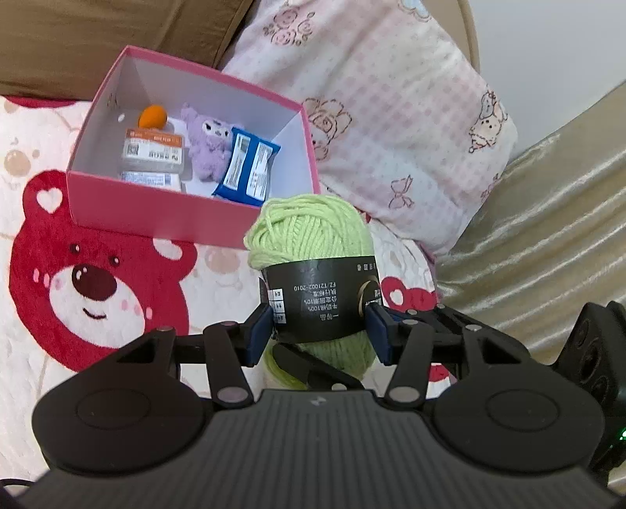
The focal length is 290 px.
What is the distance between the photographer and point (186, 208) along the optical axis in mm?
261

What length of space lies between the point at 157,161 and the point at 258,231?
0.828 ft

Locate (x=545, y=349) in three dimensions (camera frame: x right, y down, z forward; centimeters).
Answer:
(67.9, 31.7, 62.0)

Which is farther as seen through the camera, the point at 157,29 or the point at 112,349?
the point at 157,29

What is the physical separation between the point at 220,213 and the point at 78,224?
0.172 metres

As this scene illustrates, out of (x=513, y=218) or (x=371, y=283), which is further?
(x=513, y=218)

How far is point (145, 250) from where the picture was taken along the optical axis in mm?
299

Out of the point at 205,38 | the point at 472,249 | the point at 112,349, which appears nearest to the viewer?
the point at 112,349

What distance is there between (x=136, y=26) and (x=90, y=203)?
0.251m

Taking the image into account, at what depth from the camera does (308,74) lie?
0.397 meters

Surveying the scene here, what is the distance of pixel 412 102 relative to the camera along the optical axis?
454mm

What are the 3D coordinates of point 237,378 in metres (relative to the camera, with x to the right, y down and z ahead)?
(-0.021, 0.035, 0.066)

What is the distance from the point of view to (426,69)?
0.412 m

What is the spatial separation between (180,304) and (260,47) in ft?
1.242

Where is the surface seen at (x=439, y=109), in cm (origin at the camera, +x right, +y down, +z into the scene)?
(22.8, -25.2, 46.8)

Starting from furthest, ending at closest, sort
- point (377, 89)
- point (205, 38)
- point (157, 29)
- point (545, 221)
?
point (545, 221) > point (377, 89) > point (205, 38) > point (157, 29)

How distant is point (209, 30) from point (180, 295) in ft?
1.191

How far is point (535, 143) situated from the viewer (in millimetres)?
780

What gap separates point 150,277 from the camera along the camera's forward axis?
11.46 inches

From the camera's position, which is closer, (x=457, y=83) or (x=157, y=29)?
(x=157, y=29)

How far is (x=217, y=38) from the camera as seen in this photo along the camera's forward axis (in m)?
0.324

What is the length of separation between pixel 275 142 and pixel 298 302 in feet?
1.290

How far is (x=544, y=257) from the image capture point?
74.2cm
